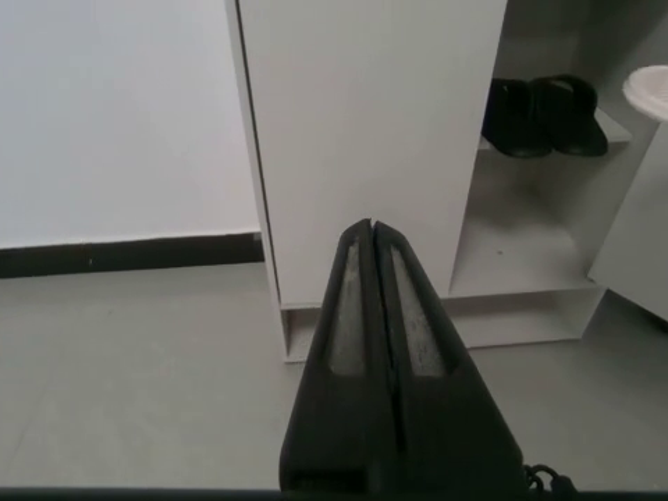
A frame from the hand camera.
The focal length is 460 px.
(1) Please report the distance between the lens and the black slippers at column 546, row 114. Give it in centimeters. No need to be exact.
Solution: 71
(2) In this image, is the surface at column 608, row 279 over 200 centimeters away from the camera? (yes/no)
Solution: No.
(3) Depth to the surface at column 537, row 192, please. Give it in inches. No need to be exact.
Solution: 39
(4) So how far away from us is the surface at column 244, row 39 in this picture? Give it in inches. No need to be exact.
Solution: 19
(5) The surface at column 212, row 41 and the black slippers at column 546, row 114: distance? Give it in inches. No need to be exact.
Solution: 22
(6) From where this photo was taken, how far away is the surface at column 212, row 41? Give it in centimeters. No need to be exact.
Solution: 78
